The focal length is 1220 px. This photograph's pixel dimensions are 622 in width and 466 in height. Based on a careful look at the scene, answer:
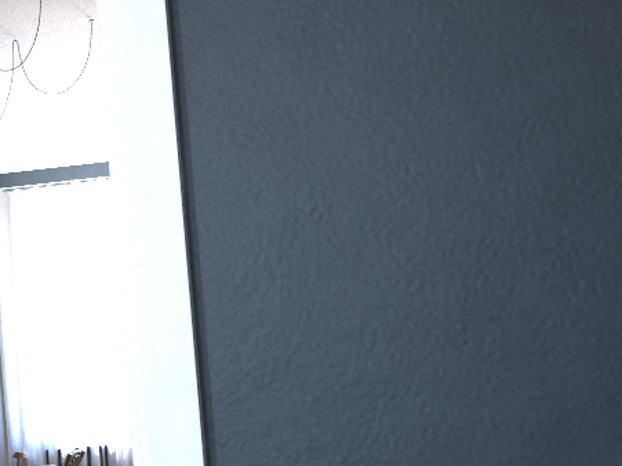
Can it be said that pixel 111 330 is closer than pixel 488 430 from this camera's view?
No

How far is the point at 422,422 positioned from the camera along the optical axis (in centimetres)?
161

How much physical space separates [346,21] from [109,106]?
1.11ft

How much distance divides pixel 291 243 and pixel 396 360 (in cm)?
21

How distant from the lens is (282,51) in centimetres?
168

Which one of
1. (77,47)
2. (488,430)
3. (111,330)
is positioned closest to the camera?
(488,430)

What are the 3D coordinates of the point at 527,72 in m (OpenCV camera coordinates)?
(0.28, -0.21, 1.66)

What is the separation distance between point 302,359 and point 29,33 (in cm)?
507

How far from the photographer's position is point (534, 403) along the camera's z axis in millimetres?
1605

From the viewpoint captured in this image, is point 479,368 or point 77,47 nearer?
point 479,368

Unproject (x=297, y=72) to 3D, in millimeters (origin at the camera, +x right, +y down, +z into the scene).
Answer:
(-20, -214, 1675)

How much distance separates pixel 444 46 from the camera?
167 cm

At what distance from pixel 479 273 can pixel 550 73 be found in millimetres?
275

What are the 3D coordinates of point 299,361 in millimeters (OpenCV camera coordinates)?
(-15, 172, 1629)

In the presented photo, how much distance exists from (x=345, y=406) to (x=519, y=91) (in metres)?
0.47

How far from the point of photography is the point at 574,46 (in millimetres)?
1659

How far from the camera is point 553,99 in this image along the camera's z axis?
1.65 m

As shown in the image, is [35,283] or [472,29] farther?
[35,283]

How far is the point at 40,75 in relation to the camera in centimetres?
712

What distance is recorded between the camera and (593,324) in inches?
63.5

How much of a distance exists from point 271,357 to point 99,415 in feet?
25.5

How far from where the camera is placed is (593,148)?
1.64 metres

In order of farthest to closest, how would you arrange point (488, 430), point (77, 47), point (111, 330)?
point (111, 330) → point (77, 47) → point (488, 430)
